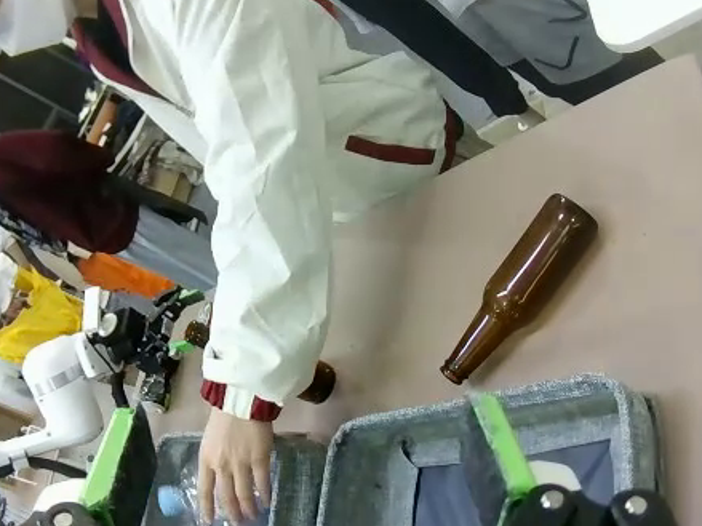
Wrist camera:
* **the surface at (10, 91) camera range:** 451.2 centimeters
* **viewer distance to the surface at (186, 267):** 231.8 centimeters
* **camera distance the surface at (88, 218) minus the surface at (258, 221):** 139.4 centimeters
